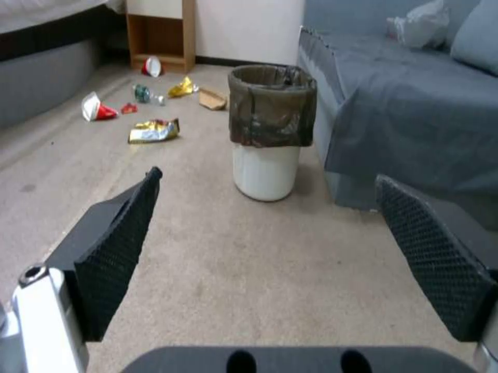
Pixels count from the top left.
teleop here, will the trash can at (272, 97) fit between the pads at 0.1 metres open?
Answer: no
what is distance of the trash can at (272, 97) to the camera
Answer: Depth: 24.1 inches.
